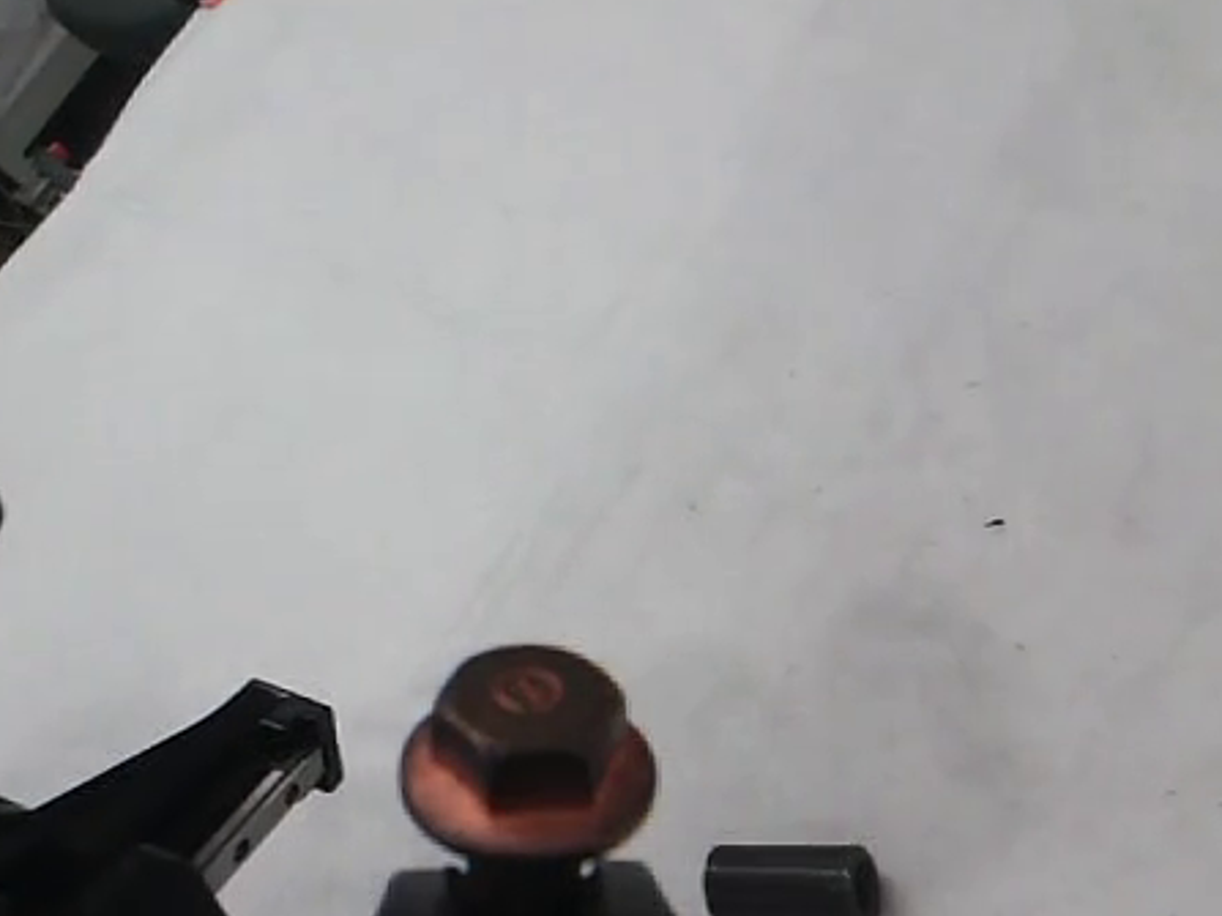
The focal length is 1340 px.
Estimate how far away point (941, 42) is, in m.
0.388
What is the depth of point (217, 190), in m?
0.584
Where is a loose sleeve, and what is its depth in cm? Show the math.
Pixel: (794, 887)
Edge pixels: (703, 890), (881, 890)
Apparent span = 881 - 703 = 178 px
Physical span ≈ 3.7 cm
Depth = focal length · physical span / apparent span = 1340 · 3.7 / 178 = 27.9 cm
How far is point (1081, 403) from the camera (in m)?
0.313
